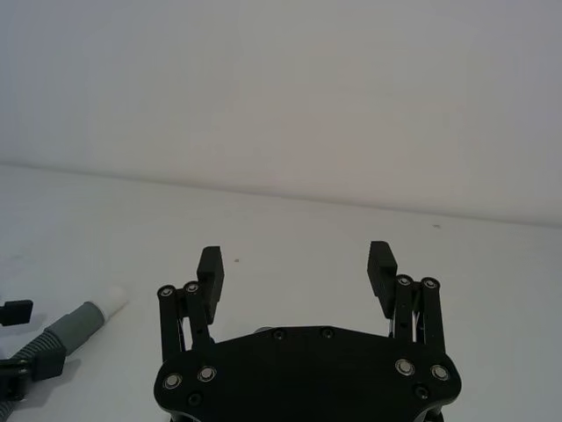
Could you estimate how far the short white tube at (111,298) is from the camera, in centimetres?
31.3 centimetres
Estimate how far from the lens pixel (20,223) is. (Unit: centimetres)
40.1 centimetres
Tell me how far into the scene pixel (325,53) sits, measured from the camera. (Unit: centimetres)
37.5 centimetres
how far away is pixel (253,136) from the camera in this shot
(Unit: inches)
17.6 inches
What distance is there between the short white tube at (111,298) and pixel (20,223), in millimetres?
188 millimetres
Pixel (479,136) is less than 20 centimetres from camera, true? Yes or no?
no
